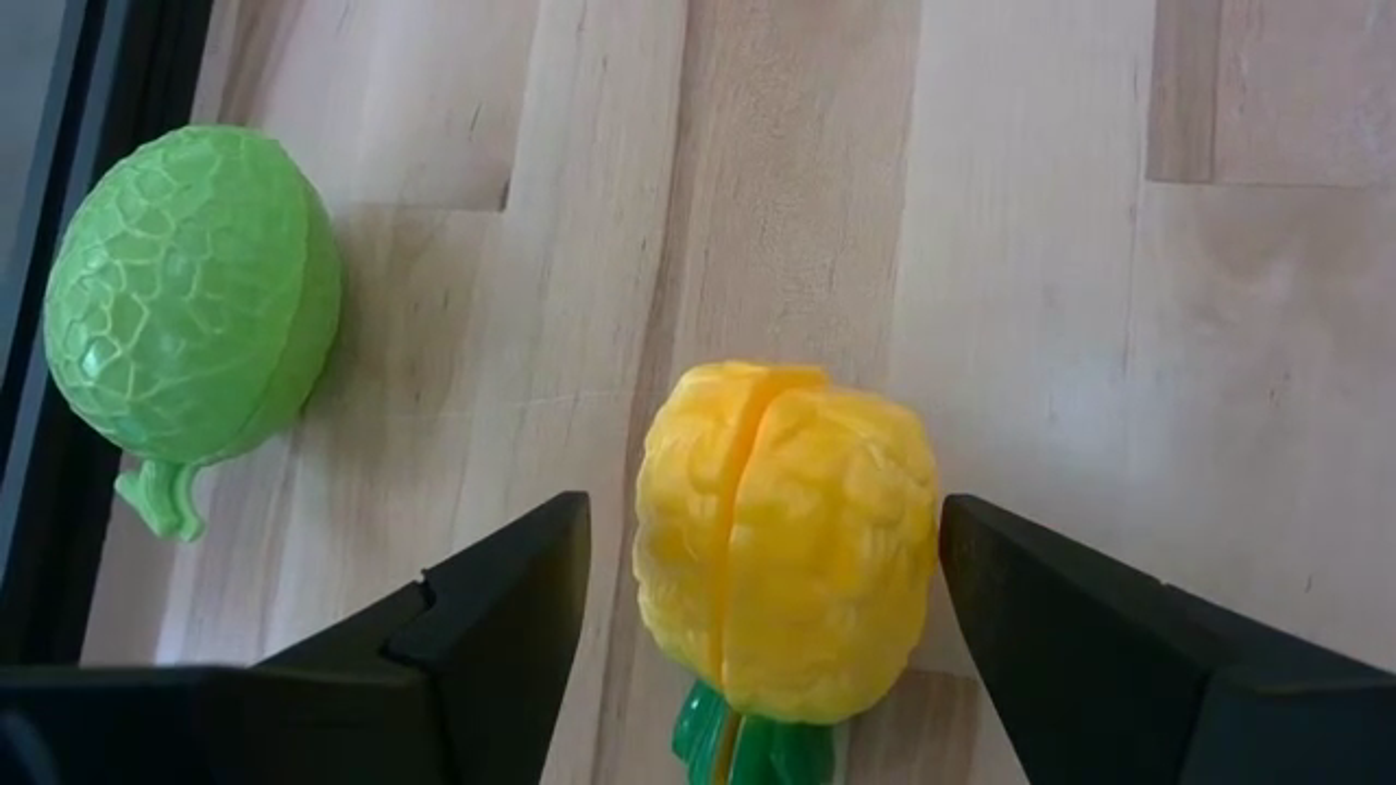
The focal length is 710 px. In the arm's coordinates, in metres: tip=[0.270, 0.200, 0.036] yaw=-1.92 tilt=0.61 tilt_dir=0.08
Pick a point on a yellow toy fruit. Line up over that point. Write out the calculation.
Yellow toy fruit: pixel (786, 541)
Spot straight below the gripper: (769, 521)
Error right in the image ≈ 0.004 m
Error up in the image ≈ -0.003 m
Image right, in the arm's axes = (cos(yaw), sin(yaw)) = (cos(-1.92), sin(-1.92)) = (-0.342, -0.940)
Image up, in the arm's axes = (-sin(yaw), cos(yaw)) = (0.940, -0.342)
Move = error right · image right + error up · image up = 0.004 · (-0.342, -0.940) + (-0.003) · (0.940, -0.342) = (-0.004, -0.003) m
New position = tip + move = (0.270, 0.200) + (-0.004, -0.003) = (0.266, 0.197) m
Length of the move = √((-0.004)² + (-0.003)²) = 0.005 m
Lined up to begin with (within 0.02 m)? 0.005 < 0.02, so yes
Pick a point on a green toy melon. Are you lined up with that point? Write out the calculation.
Green toy melon: pixel (193, 295)
Spot straight below the gripper: (769, 521)
Error right in the image ≈ -0.101 m
Error up in the image ≈ 0.041 m
Image right, in the arm's axes = (cos(yaw), sin(yaw)) = (cos(-1.92), sin(-1.92)) = (-0.342, -0.940)
Image up, in the arm's axes = (-sin(yaw), cos(yaw)) = (0.940, -0.342)
Move = error right · image right + error up · image up = -0.101 · (-0.342, -0.940) + 0.041 · (0.940, -0.342) = (0.073, 0.081) m
New position = tip + move = (0.270, 0.200) + (0.073, 0.081) = (0.343, 0.281) m
Length of the move = √(0.073² + 0.081²) = 0.109 m
Lined up (within 0.02 m)? 0.109 ≥ 0.02, so no
